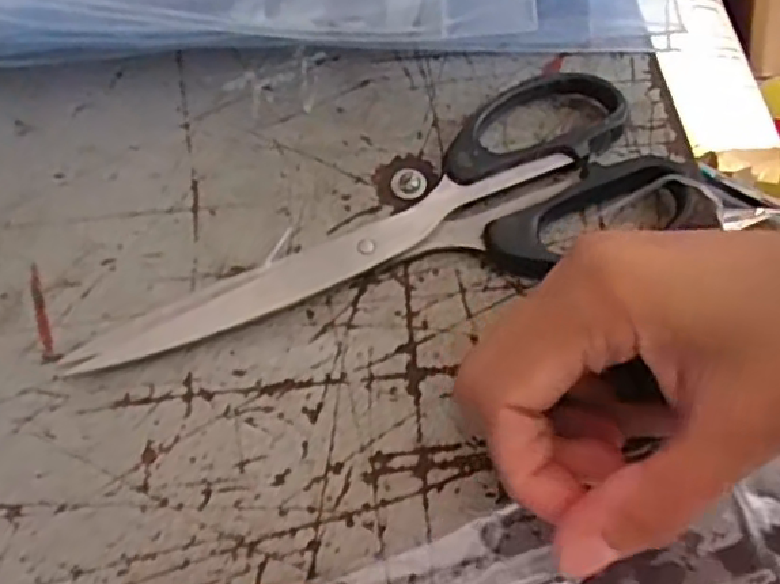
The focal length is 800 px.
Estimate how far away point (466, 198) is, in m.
0.257
